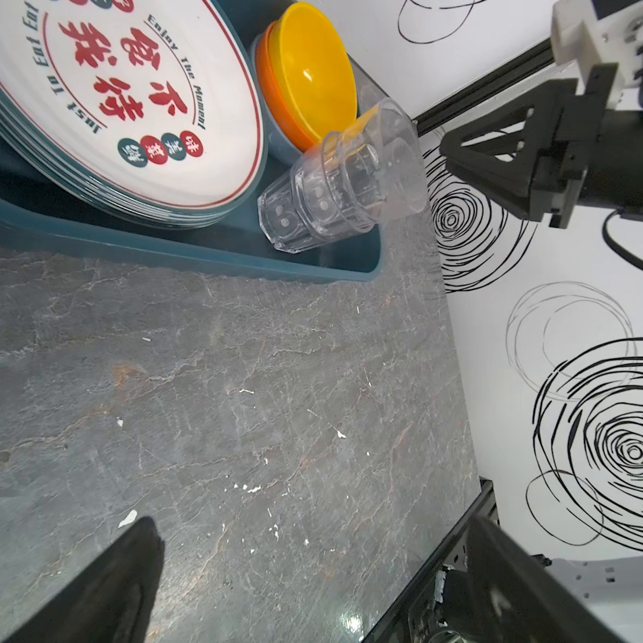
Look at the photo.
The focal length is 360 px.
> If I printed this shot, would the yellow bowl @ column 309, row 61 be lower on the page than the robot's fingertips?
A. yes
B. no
B.
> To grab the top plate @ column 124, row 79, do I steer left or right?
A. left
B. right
A.
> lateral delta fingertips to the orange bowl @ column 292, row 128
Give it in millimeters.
17 millimeters left.
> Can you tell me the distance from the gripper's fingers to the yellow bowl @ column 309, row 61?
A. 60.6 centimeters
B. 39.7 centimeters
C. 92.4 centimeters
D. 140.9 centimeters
B.
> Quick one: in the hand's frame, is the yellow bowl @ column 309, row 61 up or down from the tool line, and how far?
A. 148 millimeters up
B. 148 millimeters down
A.
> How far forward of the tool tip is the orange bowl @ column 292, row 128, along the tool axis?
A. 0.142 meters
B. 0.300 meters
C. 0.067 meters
B.
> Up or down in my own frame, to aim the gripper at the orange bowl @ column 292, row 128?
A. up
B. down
A.
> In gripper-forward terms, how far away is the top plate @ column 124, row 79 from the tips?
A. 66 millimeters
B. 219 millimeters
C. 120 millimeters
B.
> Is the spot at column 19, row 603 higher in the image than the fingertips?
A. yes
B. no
B.
